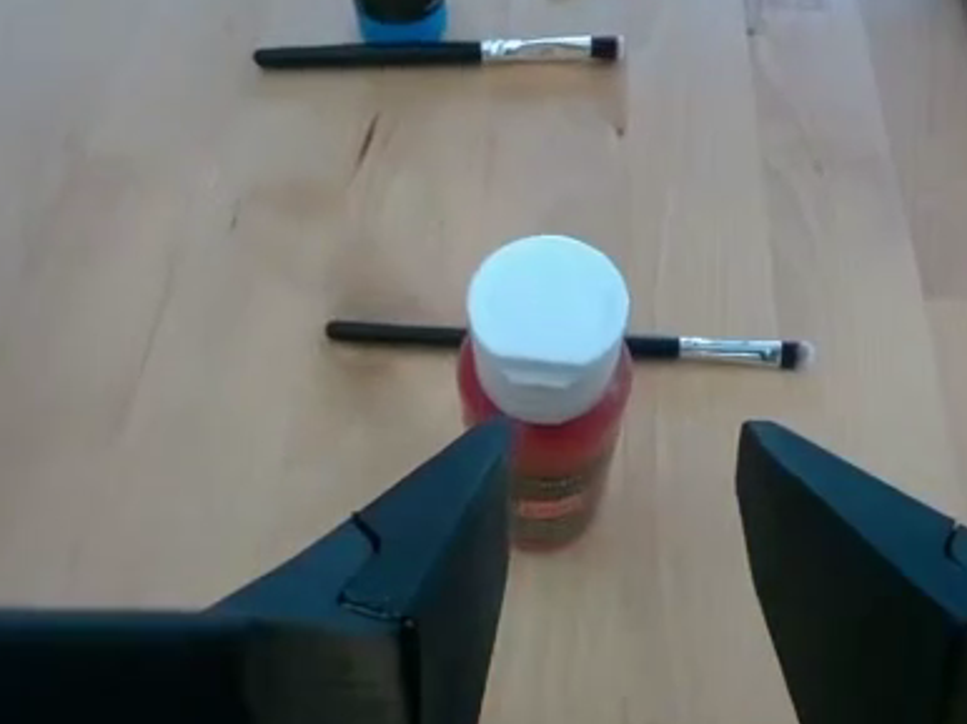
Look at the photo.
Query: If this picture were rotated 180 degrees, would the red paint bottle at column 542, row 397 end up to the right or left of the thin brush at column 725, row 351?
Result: right
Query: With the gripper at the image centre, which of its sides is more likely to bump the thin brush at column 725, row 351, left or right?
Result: right
